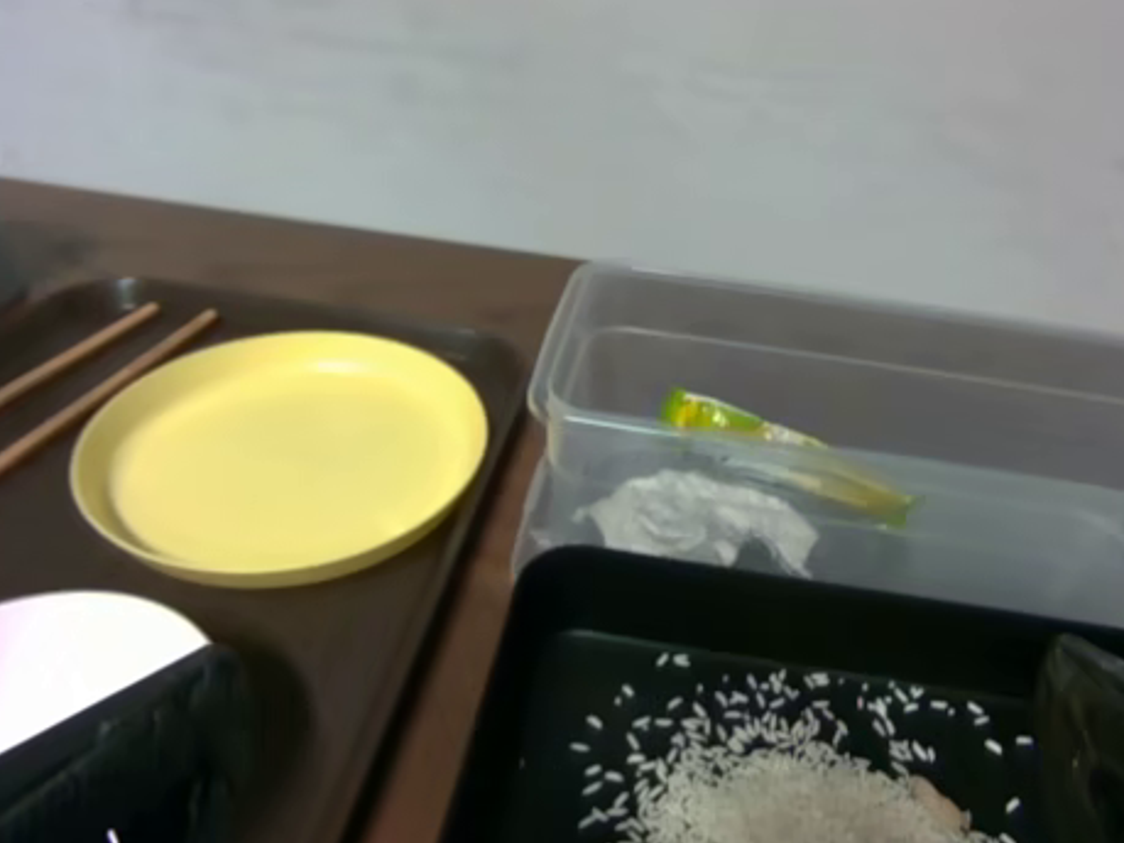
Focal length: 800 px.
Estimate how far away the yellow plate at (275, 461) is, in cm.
35.3
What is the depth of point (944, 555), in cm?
30.3
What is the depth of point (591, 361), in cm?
37.9
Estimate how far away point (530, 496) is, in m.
0.384
